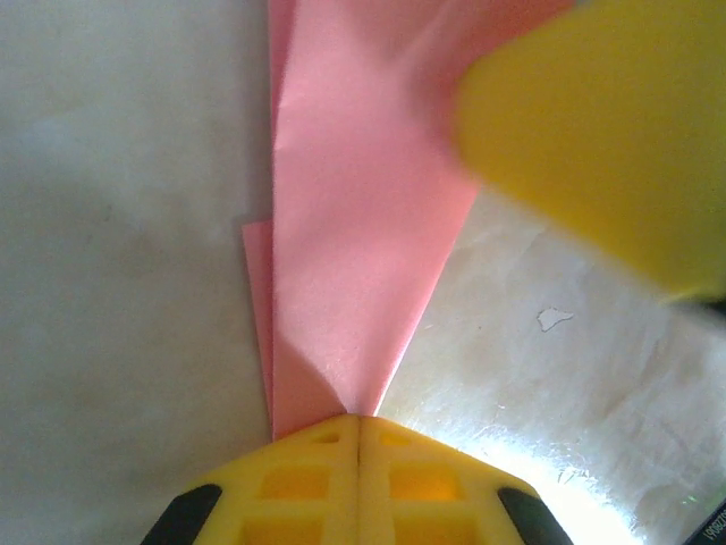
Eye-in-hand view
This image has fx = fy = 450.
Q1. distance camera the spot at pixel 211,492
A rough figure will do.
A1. It's about 6cm away.

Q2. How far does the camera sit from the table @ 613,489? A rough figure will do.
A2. Roughly 19cm from the viewpoint.

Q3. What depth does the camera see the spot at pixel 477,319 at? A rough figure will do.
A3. Close to 11cm.

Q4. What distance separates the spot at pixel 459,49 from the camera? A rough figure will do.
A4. The spot at pixel 459,49 sits about 7cm away.

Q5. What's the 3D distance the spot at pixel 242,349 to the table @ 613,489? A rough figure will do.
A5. ~19cm

